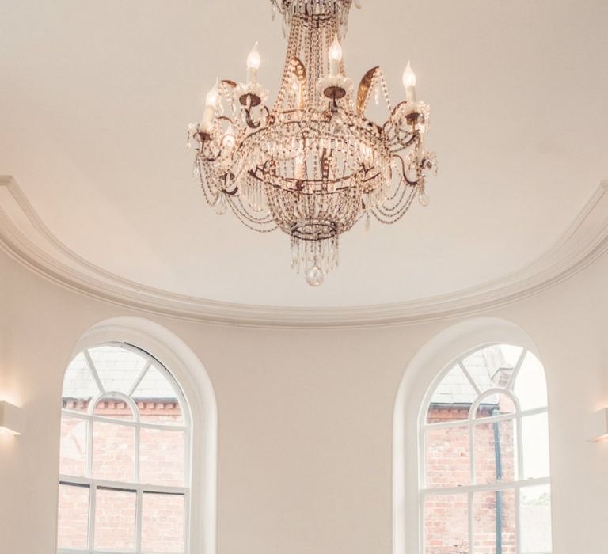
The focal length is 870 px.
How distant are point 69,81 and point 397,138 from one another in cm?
138

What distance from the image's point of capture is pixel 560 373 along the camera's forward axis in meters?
5.38

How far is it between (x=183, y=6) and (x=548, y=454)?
162 inches

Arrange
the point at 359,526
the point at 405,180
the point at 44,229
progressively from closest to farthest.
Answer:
the point at 405,180 < the point at 44,229 < the point at 359,526

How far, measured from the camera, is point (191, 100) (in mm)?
3477

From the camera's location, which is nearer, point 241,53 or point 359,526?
point 241,53

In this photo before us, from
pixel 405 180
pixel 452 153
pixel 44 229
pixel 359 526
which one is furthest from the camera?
pixel 359 526

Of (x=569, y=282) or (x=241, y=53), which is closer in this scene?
(x=241, y=53)

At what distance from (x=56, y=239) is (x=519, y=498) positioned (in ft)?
11.5

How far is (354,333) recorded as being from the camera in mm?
6695

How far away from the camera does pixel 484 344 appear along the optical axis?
643cm

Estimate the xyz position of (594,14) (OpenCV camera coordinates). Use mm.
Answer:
(970, -875, 2891)

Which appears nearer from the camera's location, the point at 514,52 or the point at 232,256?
the point at 514,52

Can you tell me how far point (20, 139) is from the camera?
3.80 meters

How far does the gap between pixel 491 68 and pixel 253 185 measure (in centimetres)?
101

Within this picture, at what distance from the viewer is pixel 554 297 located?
5527 millimetres

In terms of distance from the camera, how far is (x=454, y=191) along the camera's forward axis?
174 inches

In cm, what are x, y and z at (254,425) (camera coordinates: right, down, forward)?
(-37, 111, 649)

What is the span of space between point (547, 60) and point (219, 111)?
1245mm

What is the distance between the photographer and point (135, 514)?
623 cm

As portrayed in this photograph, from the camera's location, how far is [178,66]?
3.23 metres

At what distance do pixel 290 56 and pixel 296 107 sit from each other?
0.57ft

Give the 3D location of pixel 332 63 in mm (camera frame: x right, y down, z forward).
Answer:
(82, -608, 2469)
